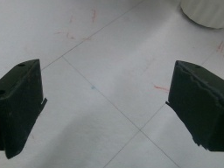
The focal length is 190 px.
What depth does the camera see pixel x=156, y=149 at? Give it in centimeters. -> 13.6
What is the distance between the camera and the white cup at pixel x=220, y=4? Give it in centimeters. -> 17.5
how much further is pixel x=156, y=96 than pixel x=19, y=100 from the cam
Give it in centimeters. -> 8.2
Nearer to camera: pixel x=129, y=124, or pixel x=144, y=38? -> pixel x=129, y=124
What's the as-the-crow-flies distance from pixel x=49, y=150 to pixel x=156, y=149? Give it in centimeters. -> 7.5
